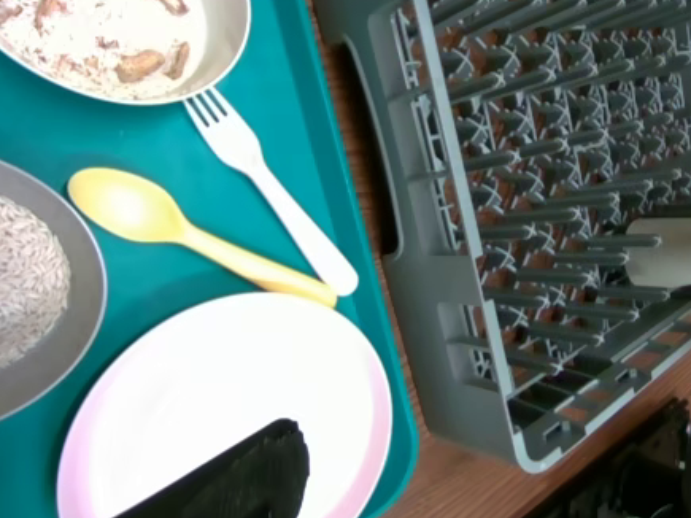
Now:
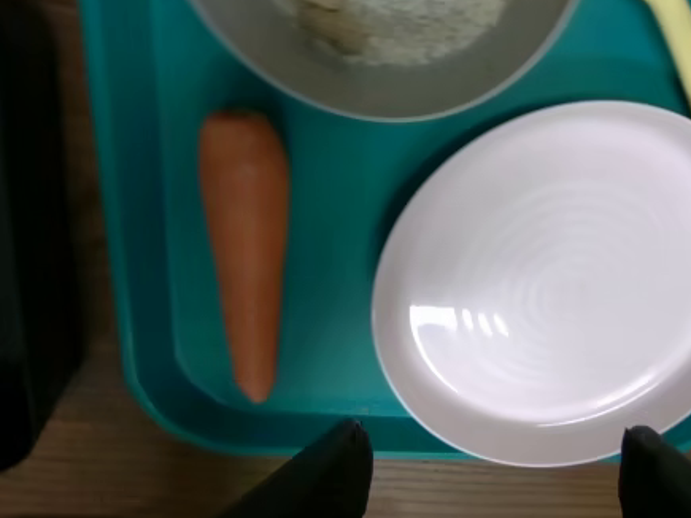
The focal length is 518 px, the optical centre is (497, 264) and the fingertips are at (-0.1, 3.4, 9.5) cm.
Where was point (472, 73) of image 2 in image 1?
[64, 345]
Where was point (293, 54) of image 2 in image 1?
out of view
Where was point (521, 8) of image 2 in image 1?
[79, 290]
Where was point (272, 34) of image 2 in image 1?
out of view
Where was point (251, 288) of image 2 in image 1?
out of view
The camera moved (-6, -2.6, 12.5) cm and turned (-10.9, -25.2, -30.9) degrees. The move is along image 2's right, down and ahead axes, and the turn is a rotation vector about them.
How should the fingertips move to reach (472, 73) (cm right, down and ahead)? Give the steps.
In image 1: (64, 345)
Lens distortion: too large to triangulate
Depth by eye ≈ 18.1 cm
Right of the camera = (x − centre x) × depth / focal length = (472 − 497) × 18.1 / 518 = -0.9 cm
Down from the camera = (y − centre y) × depth / focal length = (73 − 264) × 18.1 / 518 = -6.7 cm
From the fingertips = (right, down, depth) − fingertips = (-0.9, -6.7, 18.1) − (-0.1, 3.4, 9.5) = (-0.8, -10.1, 8.6) cm
Between the fingers? no
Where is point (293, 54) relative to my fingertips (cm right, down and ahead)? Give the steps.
In image 1: out of view, so can't triangulate
Depth by eye ≈ 16.7 cm
Right of the camera = (x − centre x) × depth / focal length = (293 − 497) × 16.7 / 518 = -6.6 cm
Down from the camera = (y − centre y) × depth / focal length = (54 − 264) × 16.7 / 518 = -6.8 cm
From the fingertips = (right, down, depth) − fingertips = (-6.6, -6.8, 16.7) − (-0.1, 3.4, 9.5) = (-6.5, -10.2, 7.2) cm
Between the fingers? no
